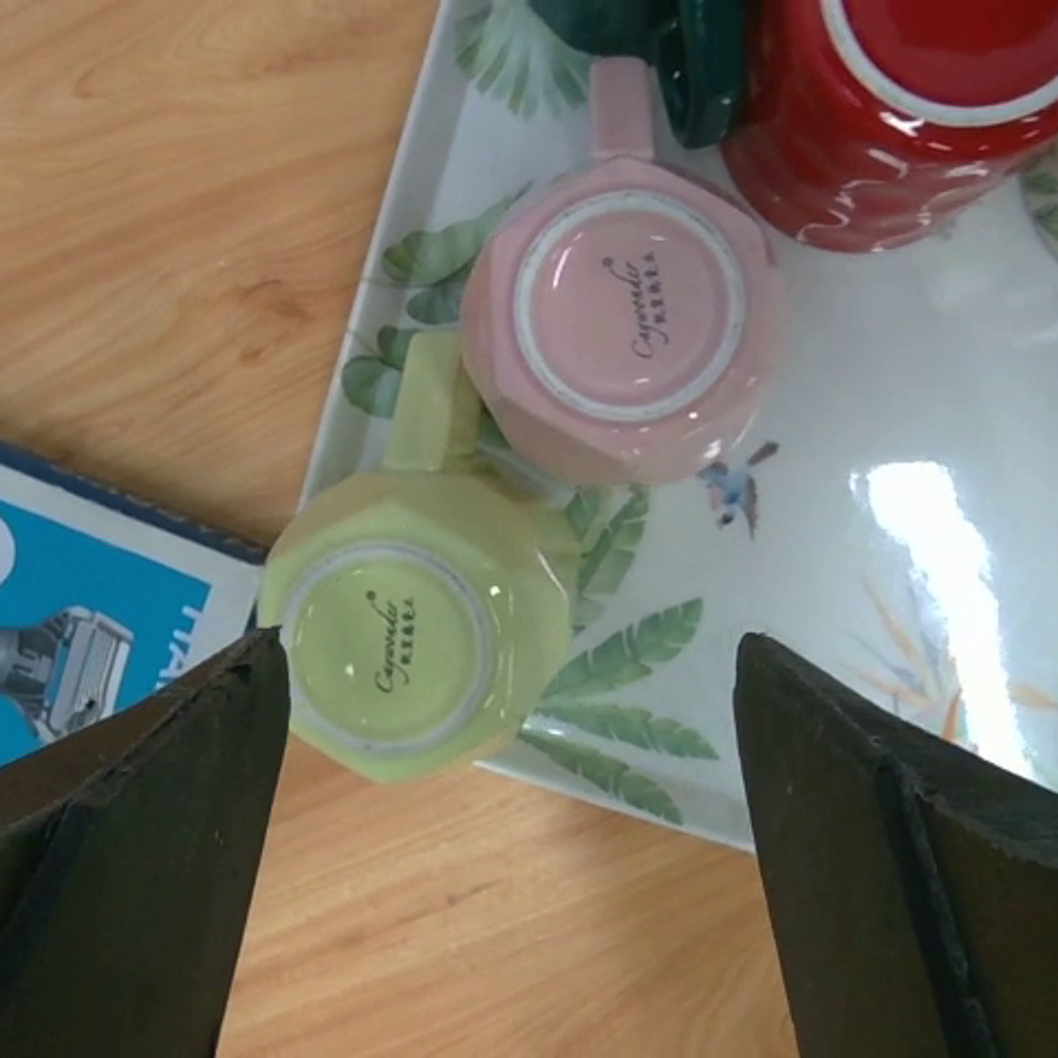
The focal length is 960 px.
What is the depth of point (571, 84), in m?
0.303
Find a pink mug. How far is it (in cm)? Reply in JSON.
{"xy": [627, 292], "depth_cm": 19.9}
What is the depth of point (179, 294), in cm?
32.1
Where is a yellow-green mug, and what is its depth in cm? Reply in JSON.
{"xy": [419, 563], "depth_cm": 20.6}
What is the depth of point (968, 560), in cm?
30.7
